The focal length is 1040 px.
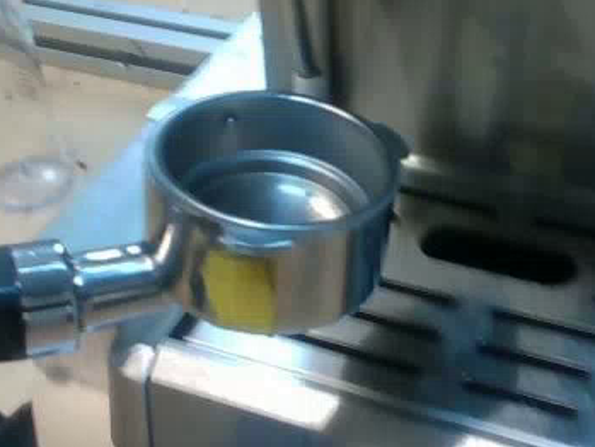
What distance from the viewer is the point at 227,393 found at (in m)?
0.330

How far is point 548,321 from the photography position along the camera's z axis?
0.329m

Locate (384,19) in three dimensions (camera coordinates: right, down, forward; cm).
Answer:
(3.1, -7.2, 36.8)

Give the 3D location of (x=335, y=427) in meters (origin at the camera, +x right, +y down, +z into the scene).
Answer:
(0.011, 0.061, 0.314)

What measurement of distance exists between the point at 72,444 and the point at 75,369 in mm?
30

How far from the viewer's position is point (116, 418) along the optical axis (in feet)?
1.173

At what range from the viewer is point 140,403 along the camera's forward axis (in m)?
0.347

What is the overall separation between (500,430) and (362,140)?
3.94 inches

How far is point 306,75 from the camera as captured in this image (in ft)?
1.276

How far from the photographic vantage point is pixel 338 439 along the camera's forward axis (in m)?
0.313

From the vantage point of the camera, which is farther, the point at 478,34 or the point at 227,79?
the point at 227,79

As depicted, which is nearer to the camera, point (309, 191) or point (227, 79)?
point (309, 191)

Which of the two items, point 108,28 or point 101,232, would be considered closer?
point 101,232

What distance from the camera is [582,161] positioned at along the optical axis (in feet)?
1.201

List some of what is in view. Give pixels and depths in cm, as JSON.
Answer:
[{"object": "holder", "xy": [275, 203], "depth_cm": 26.1}, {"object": "espresso machine", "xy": [578, 16], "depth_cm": 33.3}]

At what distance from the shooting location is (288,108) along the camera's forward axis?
269mm

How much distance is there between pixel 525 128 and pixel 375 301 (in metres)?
0.085

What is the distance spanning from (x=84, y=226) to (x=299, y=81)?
9.9 cm
